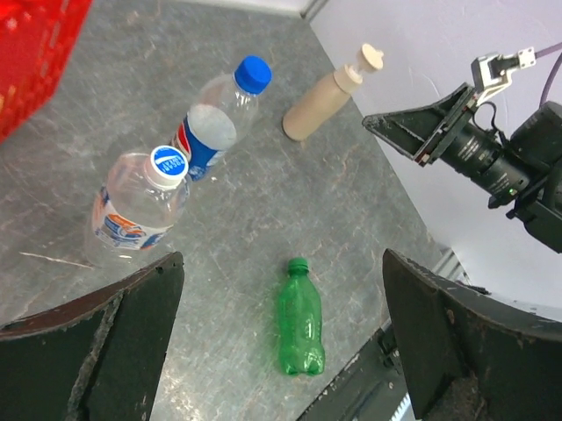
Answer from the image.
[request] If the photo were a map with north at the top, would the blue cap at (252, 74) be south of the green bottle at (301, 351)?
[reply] No
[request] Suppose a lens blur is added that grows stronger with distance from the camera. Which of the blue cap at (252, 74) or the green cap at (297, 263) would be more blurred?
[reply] The green cap
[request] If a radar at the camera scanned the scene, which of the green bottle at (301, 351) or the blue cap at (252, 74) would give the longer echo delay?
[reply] The green bottle
